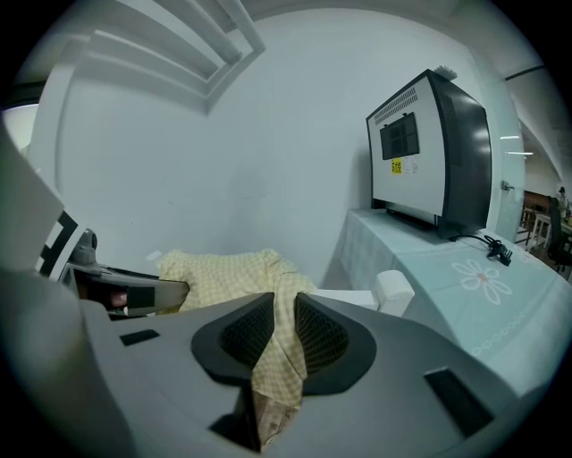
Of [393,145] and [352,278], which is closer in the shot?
[393,145]

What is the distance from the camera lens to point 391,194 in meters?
0.460

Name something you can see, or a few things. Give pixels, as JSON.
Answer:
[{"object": "garment", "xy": [223, 273]}]

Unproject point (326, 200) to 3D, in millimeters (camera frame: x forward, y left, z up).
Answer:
(802, -250, 168)

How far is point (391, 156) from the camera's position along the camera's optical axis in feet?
1.327

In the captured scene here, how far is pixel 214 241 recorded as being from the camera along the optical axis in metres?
0.940

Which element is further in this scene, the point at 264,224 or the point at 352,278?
the point at 264,224

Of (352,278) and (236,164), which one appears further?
(236,164)

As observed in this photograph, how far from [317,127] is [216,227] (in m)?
0.967

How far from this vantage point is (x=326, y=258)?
0.913 meters

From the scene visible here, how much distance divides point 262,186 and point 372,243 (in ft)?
2.357

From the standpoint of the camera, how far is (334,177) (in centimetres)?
74.9

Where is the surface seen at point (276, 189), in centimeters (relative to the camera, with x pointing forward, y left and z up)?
(85.1, 6.0, 25.2)

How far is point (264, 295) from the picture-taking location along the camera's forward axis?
0.097 m

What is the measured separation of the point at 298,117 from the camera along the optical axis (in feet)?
2.234

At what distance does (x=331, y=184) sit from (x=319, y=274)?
633 millimetres

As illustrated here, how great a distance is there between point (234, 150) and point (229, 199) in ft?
1.139

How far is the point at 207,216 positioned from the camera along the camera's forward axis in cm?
88.3
